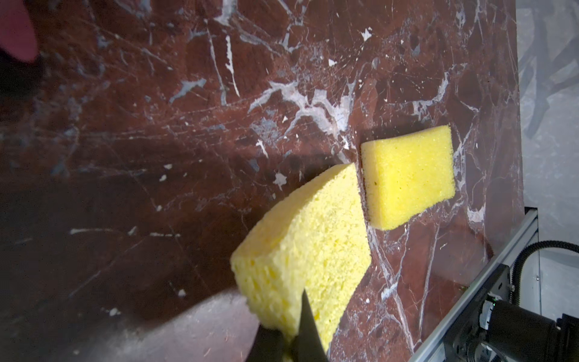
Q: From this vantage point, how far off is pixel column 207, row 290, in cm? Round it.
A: 12
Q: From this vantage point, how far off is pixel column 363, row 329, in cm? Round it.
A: 18
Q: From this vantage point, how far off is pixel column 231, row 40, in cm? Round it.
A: 12
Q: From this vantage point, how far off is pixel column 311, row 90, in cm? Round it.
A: 15
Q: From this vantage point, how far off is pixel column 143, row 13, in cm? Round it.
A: 10
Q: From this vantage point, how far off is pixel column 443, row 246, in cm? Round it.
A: 25
